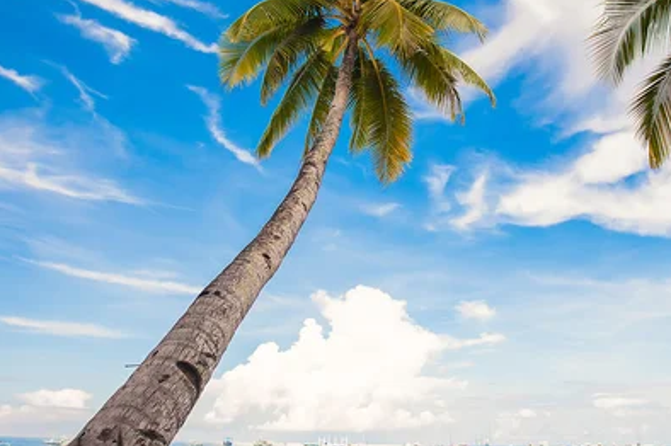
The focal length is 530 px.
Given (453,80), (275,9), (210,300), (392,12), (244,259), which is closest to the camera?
(210,300)

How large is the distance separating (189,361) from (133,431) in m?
0.55

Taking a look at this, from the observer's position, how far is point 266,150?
456 inches

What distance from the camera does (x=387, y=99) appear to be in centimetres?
1068

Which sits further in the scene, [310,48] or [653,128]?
[310,48]

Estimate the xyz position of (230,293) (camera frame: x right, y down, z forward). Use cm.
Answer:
(-73, 49, 384)

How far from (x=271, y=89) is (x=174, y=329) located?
8507 millimetres

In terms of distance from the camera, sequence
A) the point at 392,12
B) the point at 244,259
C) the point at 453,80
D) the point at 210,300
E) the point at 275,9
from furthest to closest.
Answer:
the point at 453,80 → the point at 275,9 → the point at 392,12 → the point at 244,259 → the point at 210,300

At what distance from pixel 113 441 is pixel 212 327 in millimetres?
1030

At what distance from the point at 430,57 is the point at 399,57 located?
69 cm

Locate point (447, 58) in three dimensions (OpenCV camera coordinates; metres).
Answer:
(2.24, -3.29, 10.32)

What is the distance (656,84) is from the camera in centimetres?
814

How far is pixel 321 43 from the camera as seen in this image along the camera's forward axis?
10.7m

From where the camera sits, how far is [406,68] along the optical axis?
10751mm

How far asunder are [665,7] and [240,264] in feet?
24.9

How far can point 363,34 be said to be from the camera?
30.2 ft

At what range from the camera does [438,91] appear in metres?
10.6

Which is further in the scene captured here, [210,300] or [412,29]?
[412,29]

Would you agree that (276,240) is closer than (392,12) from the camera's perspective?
Yes

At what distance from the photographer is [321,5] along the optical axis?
957 centimetres

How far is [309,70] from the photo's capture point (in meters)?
11.2

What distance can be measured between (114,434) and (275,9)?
7932mm

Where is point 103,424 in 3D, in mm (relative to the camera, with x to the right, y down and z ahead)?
(-1062, 922, 2587)
